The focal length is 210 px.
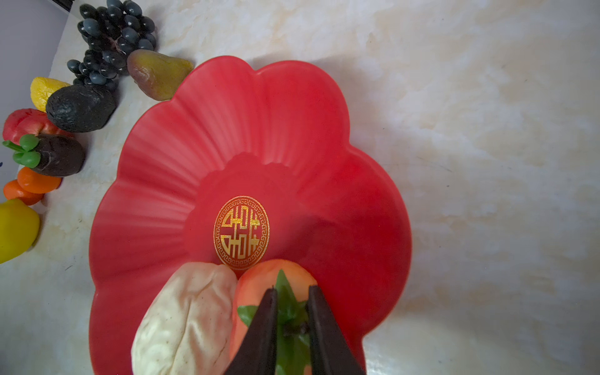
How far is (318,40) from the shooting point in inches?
7.78

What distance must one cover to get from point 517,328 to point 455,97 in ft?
0.430

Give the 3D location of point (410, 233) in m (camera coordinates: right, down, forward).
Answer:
(0.054, 0.023, 0.096)

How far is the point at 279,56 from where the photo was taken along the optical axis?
0.212 meters

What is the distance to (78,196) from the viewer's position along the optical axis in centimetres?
31.4

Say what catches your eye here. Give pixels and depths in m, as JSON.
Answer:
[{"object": "gold emblem", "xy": [241, 232], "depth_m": 0.188}]

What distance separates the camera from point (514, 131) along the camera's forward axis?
0.127 m

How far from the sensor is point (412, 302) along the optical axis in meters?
0.131

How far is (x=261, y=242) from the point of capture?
17.8 cm

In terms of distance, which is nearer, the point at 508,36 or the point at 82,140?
the point at 508,36

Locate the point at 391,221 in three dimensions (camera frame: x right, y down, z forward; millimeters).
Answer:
(48, 19, 103)

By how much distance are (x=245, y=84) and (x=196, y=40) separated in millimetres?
171

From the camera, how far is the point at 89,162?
0.320 meters

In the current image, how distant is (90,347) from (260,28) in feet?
1.014

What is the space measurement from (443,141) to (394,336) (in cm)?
12.2

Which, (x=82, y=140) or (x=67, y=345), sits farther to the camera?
(x=82, y=140)

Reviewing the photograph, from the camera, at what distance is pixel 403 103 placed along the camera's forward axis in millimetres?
156

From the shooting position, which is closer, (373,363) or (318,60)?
(373,363)
